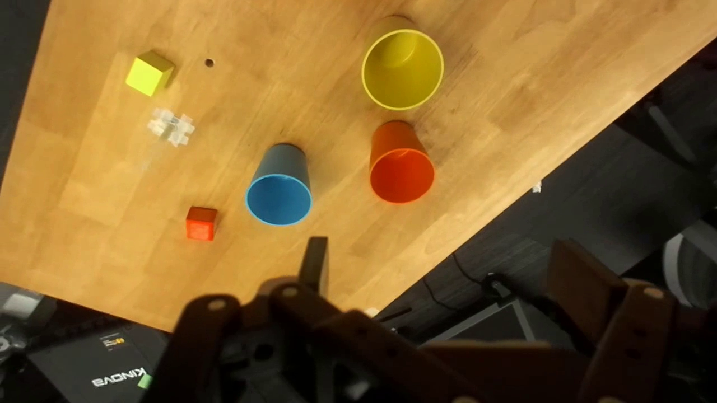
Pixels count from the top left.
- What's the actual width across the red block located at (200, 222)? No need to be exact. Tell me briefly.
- Around 4 cm, I'd say.
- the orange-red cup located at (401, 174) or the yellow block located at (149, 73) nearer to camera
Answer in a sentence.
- That would be the yellow block.
